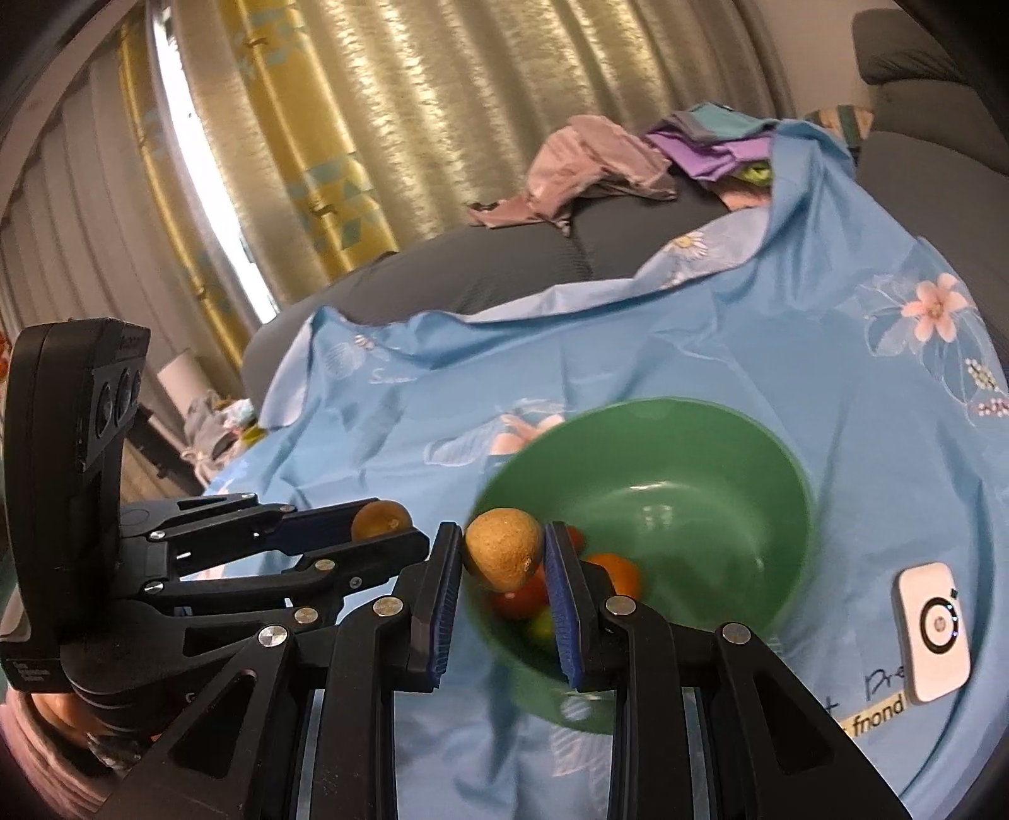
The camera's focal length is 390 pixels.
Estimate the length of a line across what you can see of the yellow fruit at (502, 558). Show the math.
True size ≈ 2.6 cm
Opposite edges: (500, 592), (506, 508)
Apparent size = √((506 − 500)² + (592 − 508)²) = 84 px
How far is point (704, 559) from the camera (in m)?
0.226
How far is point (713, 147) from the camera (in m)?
0.413
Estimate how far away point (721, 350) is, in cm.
41.4
